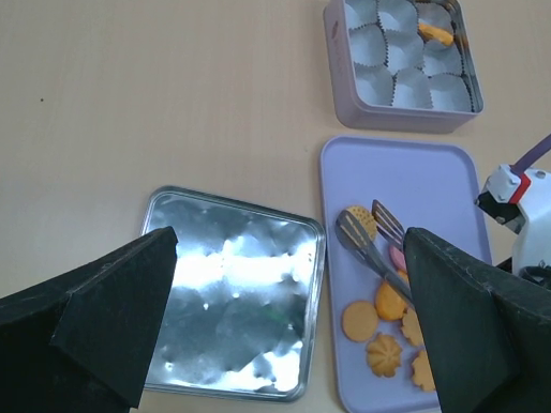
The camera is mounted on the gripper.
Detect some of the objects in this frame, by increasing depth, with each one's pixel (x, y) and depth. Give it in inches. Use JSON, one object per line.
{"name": "silver metal tray", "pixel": [239, 320], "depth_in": 16.0}
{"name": "orange cookie", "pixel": [383, 353], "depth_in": 17.0}
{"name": "orange cookie", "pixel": [360, 321], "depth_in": 17.3}
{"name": "orange cookie", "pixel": [389, 305], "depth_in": 17.4}
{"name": "orange cookie", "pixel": [411, 329], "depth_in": 17.6}
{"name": "metal tongs", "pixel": [351, 233], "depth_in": 18.2}
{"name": "orange cookie", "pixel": [361, 213], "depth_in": 18.6}
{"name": "white paper cup liner", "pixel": [374, 86], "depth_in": 19.8}
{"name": "white paper cup liner", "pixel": [368, 43], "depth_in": 20.1}
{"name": "white paper cup liner", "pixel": [404, 50], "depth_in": 20.7}
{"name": "white paper cup liner", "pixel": [411, 90], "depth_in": 20.7}
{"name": "white paper cup liner", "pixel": [448, 92], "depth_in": 21.4}
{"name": "white paper cup liner", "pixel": [448, 60], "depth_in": 21.4}
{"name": "white paper cup liner", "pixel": [434, 14], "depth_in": 21.4}

